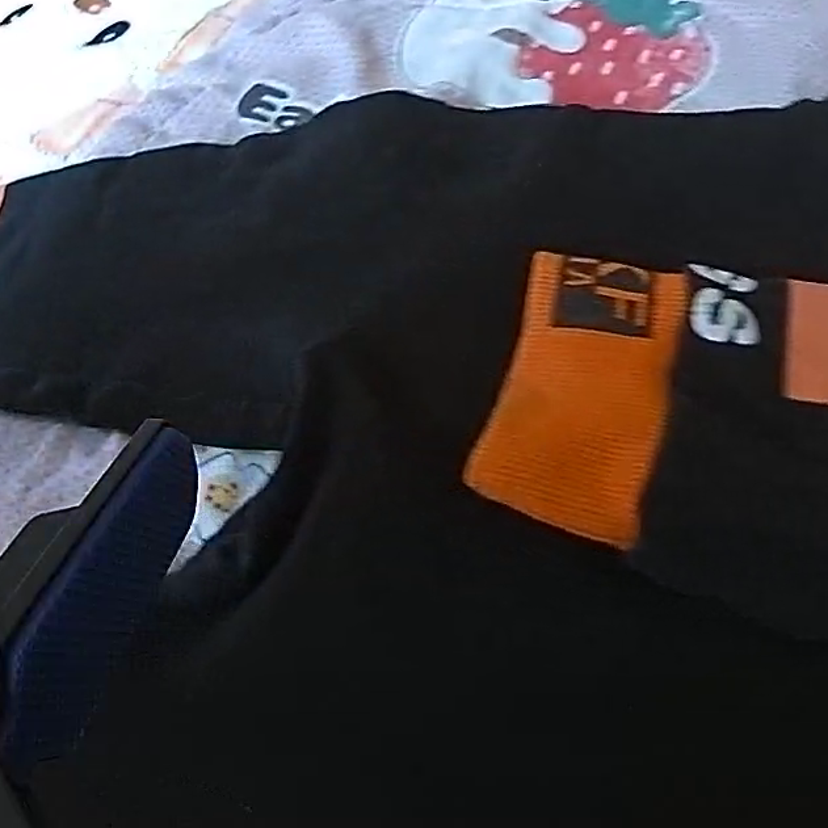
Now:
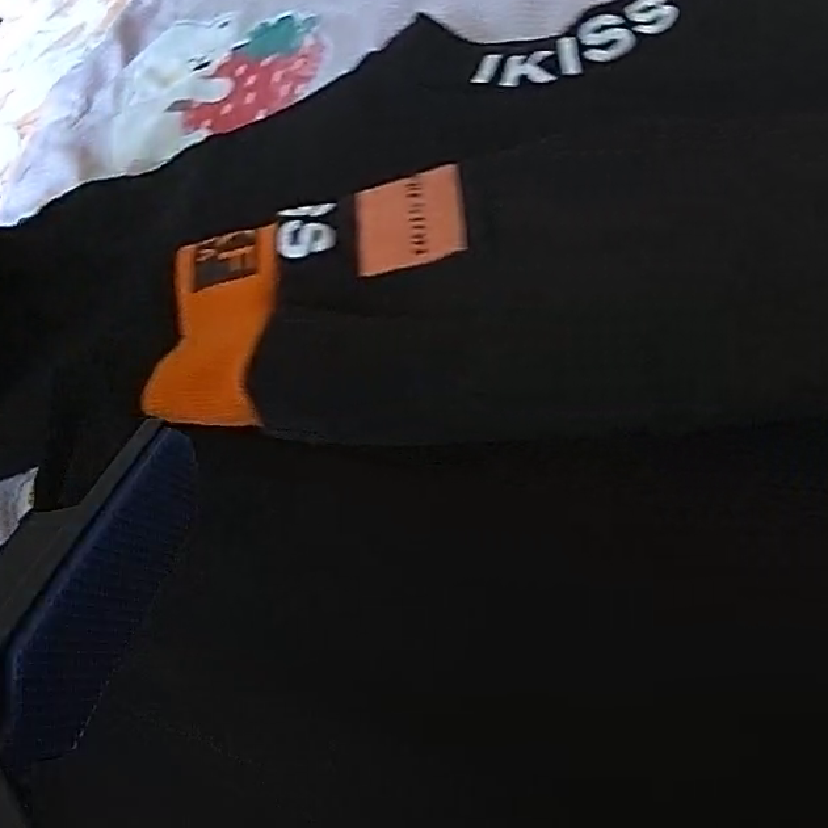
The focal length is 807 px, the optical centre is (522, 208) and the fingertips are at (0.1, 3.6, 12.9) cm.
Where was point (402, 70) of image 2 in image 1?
out of view
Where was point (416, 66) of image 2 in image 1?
out of view
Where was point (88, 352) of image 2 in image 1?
[345, 322]
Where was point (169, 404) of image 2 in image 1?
[505, 479]
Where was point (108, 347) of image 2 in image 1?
[373, 326]
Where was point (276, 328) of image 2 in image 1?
[674, 429]
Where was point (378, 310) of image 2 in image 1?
[794, 449]
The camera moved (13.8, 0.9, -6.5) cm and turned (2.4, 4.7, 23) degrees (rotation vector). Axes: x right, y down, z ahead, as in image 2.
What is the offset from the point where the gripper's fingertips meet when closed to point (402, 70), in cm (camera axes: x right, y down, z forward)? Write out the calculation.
Same point in image 1: out of view, so can't triangulate
Depth ~ 37.0 cm
Right of the camera ~ -5.6 cm
Down from the camera ~ -6.5 cm
Offset = (right, down, depth) - fingertips = (-5.6, -6.5, 37.0) - (0.1, 3.6, 12.9) = (-5.7, -10.1, 24.1) cm
Would the fingertips close on that exact spot? no
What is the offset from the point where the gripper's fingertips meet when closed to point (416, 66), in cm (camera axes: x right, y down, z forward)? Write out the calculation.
Same point in image 1: out of view, so can't triangulate
Depth ~ 37.0 cm
Right of the camera = (x - centre x) * depth / focal length = (416 - 522) * 37.0 / 807 = -4.9 cm
Down from the camera = (y - centre y) * depth / focal length = (66 - 208) * 37.0 / 807 = -6.5 cm
Offset = (right, down, depth) - fingertips = (-4.9, -6.5, 37.0) - (0.1, 3.6, 12.9) = (-5.0, -10.1, 24.1) cm
Would the fingertips close on that exact spot? no
